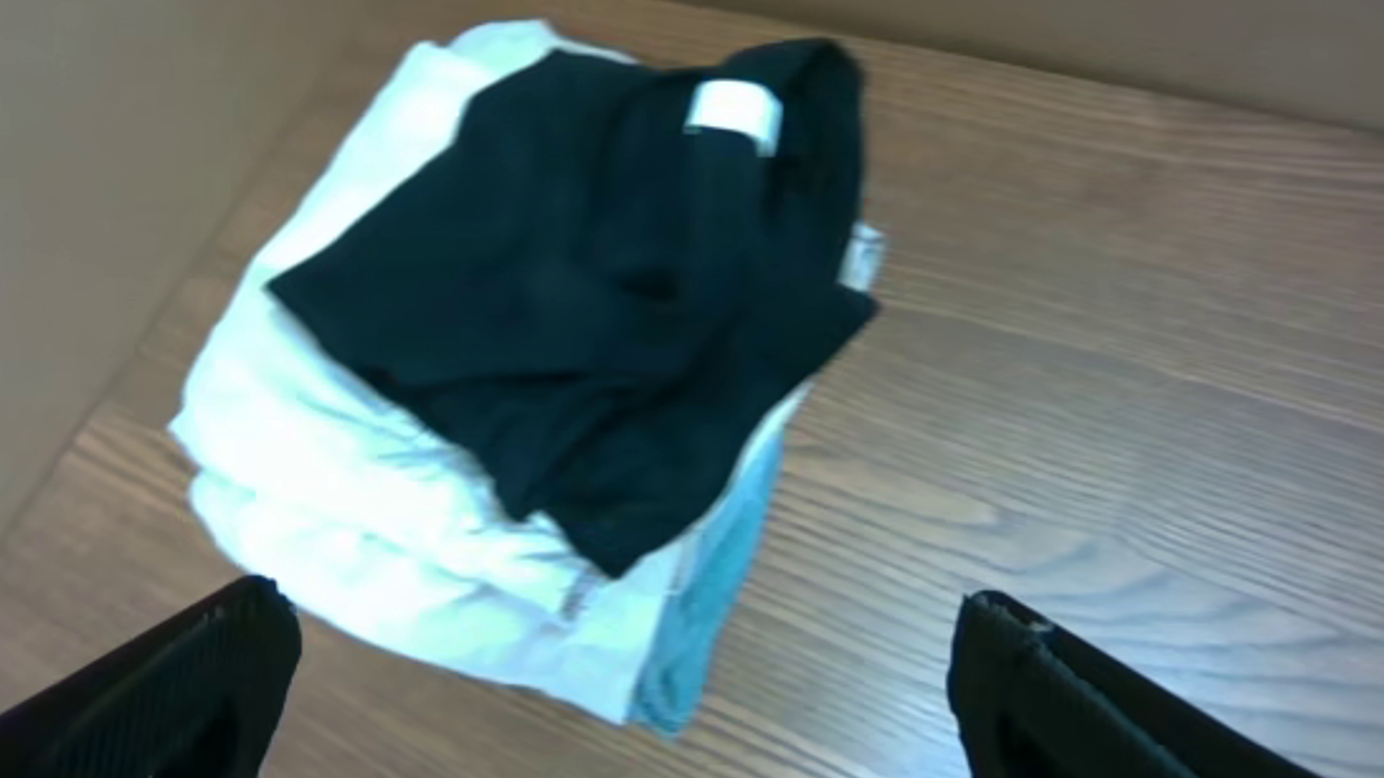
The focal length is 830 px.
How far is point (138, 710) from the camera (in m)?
0.067
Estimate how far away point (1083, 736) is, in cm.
7.0
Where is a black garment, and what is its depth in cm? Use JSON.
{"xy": [579, 295], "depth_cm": 26.4}
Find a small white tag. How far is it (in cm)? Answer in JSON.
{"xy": [736, 105], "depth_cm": 30.8}
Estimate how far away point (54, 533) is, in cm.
44.2
